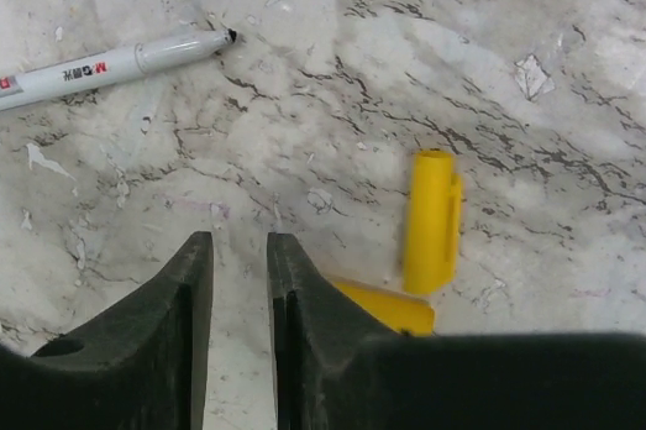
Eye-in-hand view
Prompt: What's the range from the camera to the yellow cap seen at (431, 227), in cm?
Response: 15.5 centimetres

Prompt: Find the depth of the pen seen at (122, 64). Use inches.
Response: 6.3 inches

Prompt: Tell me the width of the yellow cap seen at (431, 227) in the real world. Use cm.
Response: 1.5 centimetres

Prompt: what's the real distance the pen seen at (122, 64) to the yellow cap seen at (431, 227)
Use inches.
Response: 4.1 inches

